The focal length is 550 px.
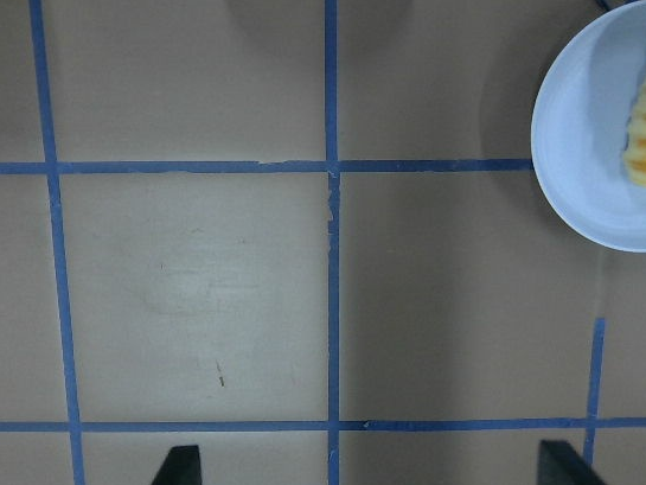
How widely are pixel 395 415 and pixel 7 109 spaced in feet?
1.414

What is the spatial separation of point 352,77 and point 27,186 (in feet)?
0.957

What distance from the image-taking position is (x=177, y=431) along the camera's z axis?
0.510 metres

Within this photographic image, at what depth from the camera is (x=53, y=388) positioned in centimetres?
50.2

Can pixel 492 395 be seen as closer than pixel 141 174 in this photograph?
No

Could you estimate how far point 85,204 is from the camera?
0.475m

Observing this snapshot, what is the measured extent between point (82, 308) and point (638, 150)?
0.494 m

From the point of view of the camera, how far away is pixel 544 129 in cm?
45.8

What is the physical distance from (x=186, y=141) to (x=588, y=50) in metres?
0.338

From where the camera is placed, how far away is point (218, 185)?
1.552ft

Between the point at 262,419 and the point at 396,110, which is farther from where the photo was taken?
the point at 262,419

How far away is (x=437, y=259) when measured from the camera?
1.589 feet

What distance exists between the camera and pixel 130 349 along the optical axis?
0.497m

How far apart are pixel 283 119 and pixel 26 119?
0.708 feet

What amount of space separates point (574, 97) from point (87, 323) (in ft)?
1.526

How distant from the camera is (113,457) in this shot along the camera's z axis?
513 mm

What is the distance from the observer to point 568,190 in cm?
46.9

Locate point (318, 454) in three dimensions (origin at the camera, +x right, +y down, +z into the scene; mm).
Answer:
(-5, 200, 513)

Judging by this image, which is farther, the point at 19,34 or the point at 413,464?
the point at 413,464

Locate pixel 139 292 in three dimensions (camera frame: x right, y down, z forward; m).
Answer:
(-0.163, 0.044, 0.488)

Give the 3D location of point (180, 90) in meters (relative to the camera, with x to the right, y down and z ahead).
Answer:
(-0.118, -0.126, 0.460)
